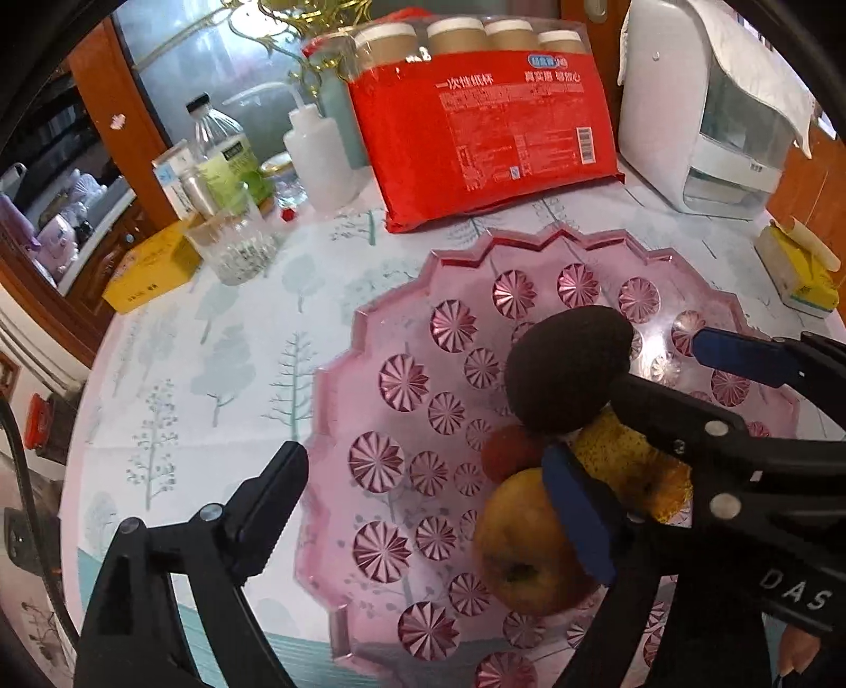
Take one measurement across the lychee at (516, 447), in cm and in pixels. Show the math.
Real size ≈ 3.1 cm
Endpoints: (481, 464), (537, 438)
Size in pixels = √((537 - 481)² + (464 - 438)²) = 62 px
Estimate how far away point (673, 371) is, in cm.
16.2
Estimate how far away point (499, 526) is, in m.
0.109
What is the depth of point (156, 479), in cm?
19.7
